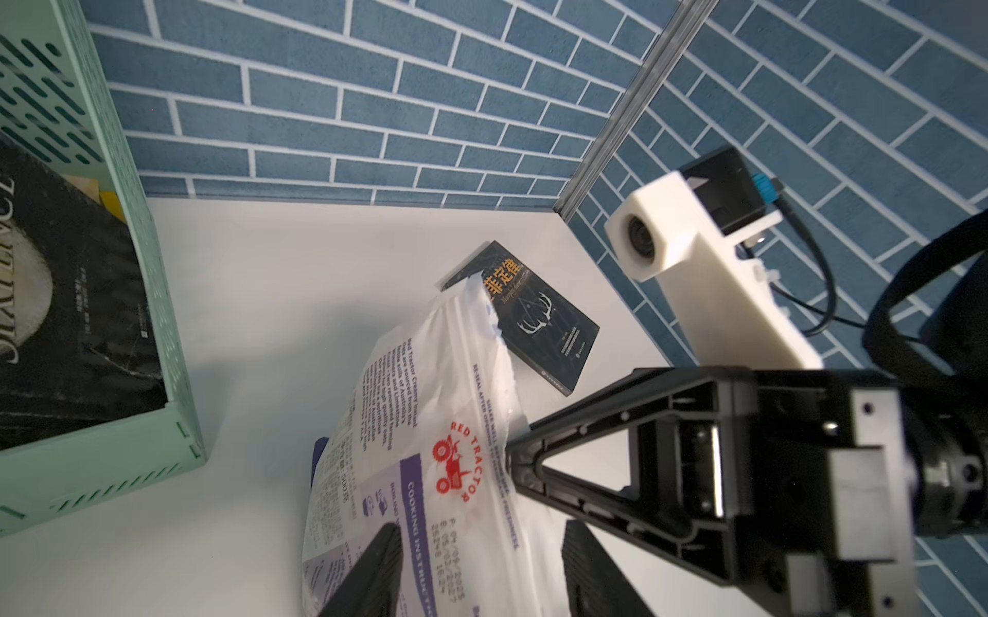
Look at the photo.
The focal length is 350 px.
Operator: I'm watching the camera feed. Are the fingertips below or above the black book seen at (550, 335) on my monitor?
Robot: Below.
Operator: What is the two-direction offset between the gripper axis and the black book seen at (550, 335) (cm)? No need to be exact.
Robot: 9 centimeters right, 13 centimeters down.
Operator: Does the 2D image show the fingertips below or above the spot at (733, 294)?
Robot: Below.
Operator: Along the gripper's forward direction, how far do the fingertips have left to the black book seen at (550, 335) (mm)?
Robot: 353 millimeters.
